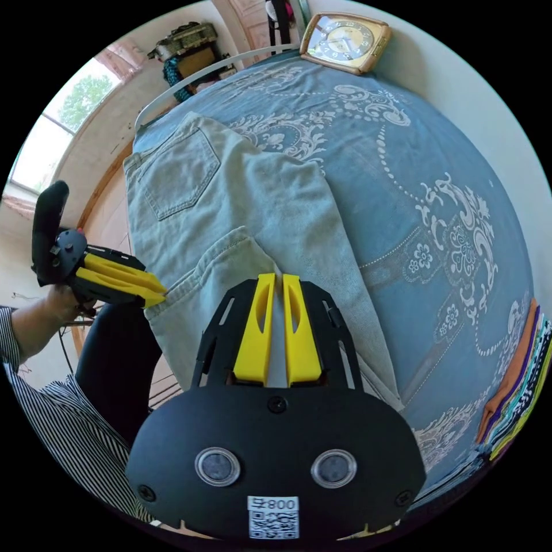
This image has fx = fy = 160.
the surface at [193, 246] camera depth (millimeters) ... 348
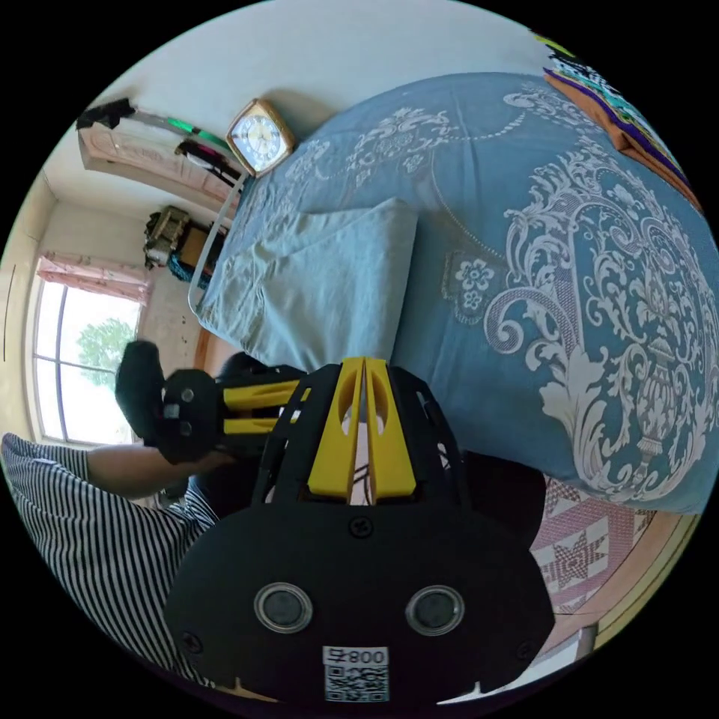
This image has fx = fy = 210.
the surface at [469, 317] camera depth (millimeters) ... 294
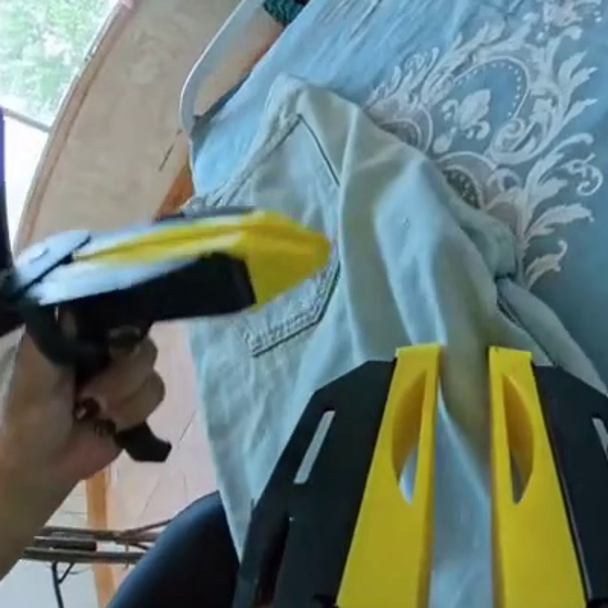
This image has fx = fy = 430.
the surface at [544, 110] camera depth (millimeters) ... 364
